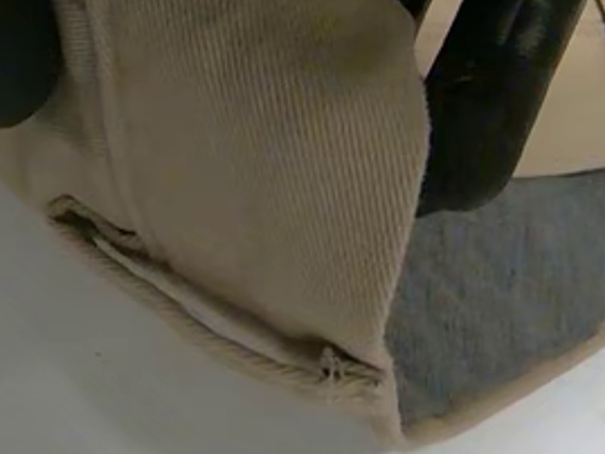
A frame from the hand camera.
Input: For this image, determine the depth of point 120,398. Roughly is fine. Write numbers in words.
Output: One hundred sixty-two millimetres
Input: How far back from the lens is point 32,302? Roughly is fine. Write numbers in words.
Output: One hundred fifty-eight millimetres
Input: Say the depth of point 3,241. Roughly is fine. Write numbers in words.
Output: One hundred fifty-eight millimetres
